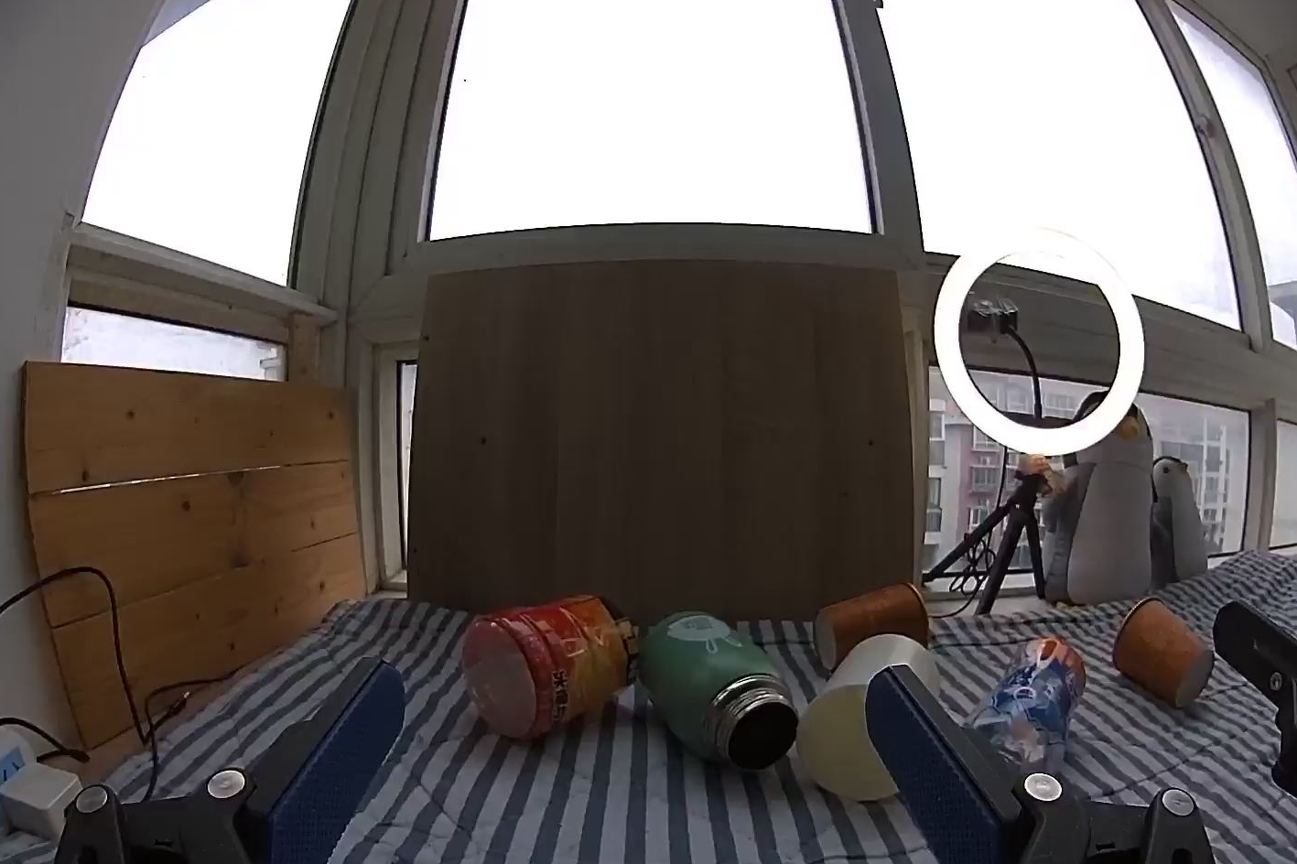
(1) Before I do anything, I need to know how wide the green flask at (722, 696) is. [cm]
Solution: roughly 7.2 centimeters
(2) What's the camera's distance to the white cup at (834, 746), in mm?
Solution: roughly 271 millimeters
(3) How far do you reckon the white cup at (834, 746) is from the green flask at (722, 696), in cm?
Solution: roughly 6.9 centimeters
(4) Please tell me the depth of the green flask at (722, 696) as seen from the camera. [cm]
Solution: roughly 29.6 centimeters
